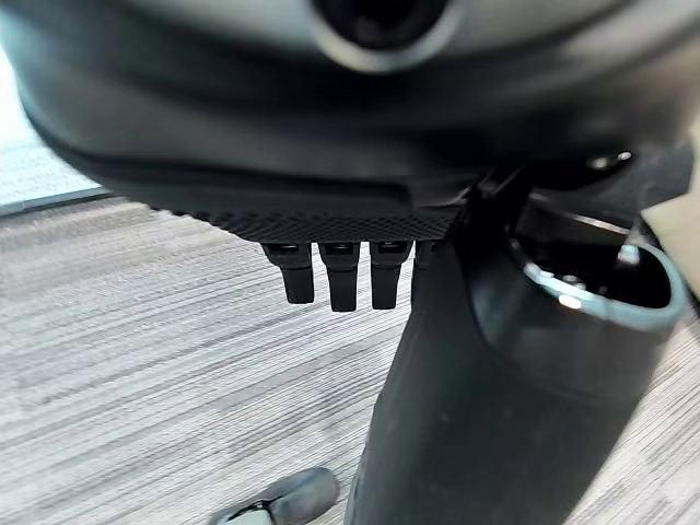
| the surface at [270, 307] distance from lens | 60 cm |
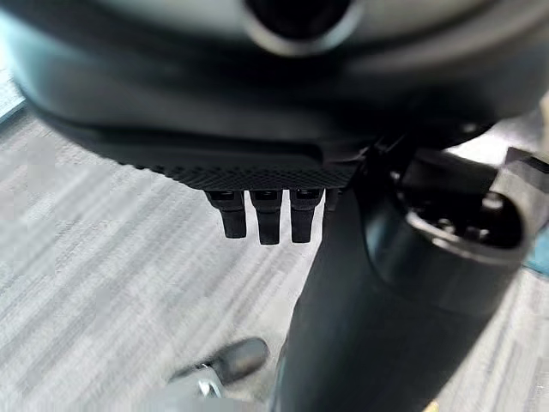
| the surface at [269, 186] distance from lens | 9 cm |
